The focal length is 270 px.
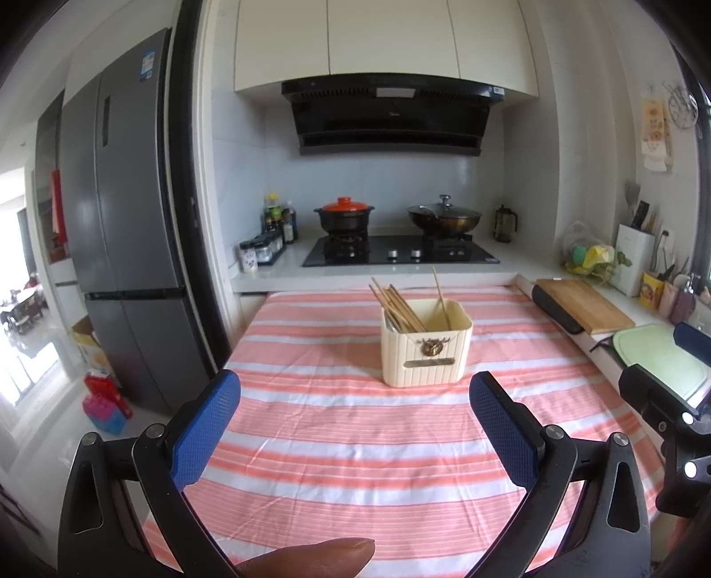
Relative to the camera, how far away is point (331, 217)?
3.467ft

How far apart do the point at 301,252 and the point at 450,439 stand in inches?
37.79

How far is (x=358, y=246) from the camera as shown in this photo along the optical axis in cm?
110.1

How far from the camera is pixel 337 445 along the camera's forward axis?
0.39 meters

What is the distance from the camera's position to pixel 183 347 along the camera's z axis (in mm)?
971

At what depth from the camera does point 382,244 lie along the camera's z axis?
47.55 inches

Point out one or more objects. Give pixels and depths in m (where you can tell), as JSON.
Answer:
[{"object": "holder", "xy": [426, 343], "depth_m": 0.453}, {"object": "striped tablecloth", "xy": [337, 449], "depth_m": 0.378}, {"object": "single stick", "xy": [439, 289]}]

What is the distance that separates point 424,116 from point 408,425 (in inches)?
46.83

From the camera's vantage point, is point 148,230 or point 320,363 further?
point 148,230

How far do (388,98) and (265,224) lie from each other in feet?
2.65

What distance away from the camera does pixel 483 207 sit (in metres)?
1.31

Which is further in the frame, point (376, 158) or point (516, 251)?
point (376, 158)

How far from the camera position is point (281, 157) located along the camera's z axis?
124.9 centimetres

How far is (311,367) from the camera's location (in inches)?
22.08

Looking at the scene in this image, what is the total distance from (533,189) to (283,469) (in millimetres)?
1341

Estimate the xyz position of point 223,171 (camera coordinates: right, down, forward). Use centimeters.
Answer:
(-45.3, -43.0, 81.7)

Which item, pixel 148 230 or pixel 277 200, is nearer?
pixel 148 230

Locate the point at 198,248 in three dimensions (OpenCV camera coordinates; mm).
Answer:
(-504, -149, 790)
